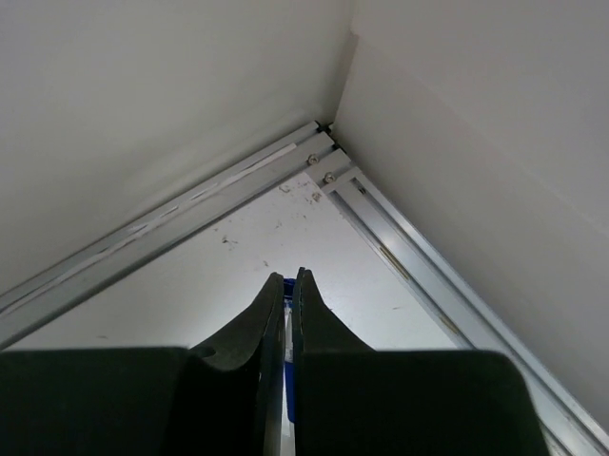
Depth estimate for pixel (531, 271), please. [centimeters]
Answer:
32.3 cm
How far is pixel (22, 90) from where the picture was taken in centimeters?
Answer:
19.9 cm
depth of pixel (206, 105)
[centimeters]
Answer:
29.9 cm
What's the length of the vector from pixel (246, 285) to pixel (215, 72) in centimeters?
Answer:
18.0 cm
